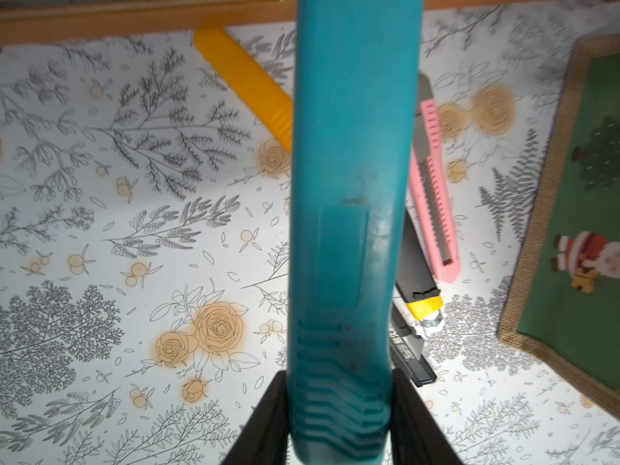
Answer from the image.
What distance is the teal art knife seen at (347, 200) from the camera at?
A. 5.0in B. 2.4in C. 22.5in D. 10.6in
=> B. 2.4in
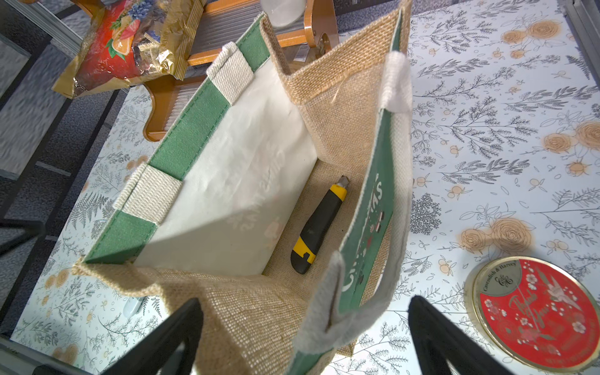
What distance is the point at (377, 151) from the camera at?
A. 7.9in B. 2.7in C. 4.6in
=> C. 4.6in
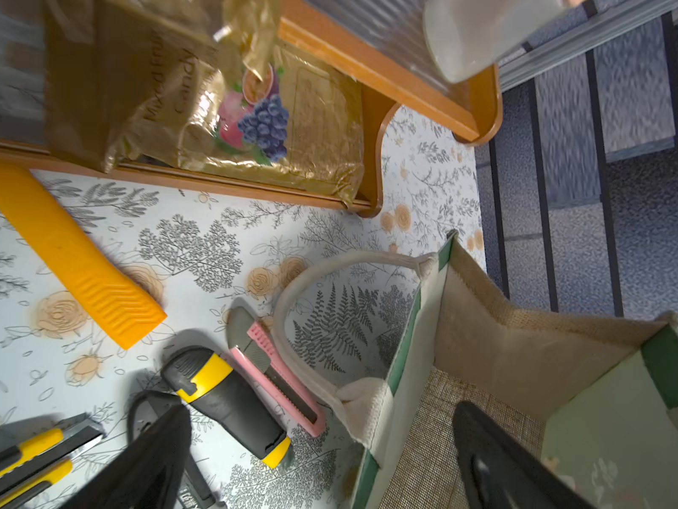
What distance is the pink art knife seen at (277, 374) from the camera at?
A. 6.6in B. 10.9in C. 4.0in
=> B. 10.9in
